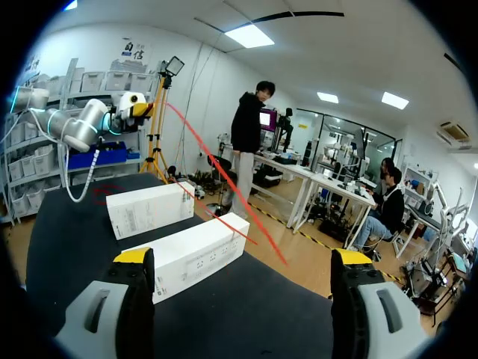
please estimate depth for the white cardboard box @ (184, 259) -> 23.1 centimetres
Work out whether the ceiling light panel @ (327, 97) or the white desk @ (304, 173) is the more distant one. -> the ceiling light panel
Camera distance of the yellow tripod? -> 173.4 centimetres
